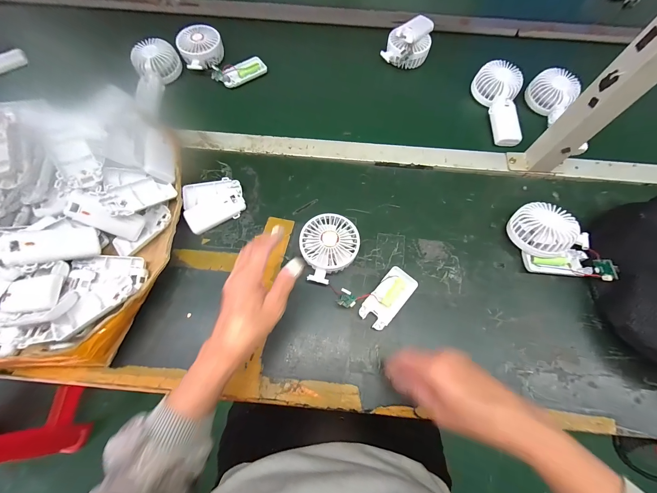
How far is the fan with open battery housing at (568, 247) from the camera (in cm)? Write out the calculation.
Edges: (537, 201), (606, 281)
Real size ≈ 16.3 cm
Apparent size = √((606 − 537)² + (281 − 201)²) = 106 px
Focal length ≈ 280 px
Depth = focal length × real size ÷ apparent size = 280 × 16.3 ÷ 106 = 43.1 cm
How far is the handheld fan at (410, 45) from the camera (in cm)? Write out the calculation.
Edges: (422, 15), (397, 67)
Real size ≈ 12.2 cm
Apparent size = √((422 − 397)² + (67 − 15)²) = 58 px
Depth = focal length × real size ÷ apparent size = 280 × 12.2 ÷ 58 = 58.9 cm
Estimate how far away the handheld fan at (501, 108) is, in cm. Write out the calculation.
Edges: (497, 60), (496, 145)
Real size ≈ 16.5 cm
Apparent size = √((497 − 496)² + (145 − 60)²) = 85 px
Depth = focal length × real size ÷ apparent size = 280 × 16.5 ÷ 85 = 54.4 cm
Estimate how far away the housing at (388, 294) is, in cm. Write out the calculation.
Edges: (413, 279), (371, 328)
Real size ≈ 9.5 cm
Apparent size = √((413 − 371)² + (328 − 279)²) = 65 px
Depth = focal length × real size ÷ apparent size = 280 × 9.5 ÷ 65 = 40.9 cm
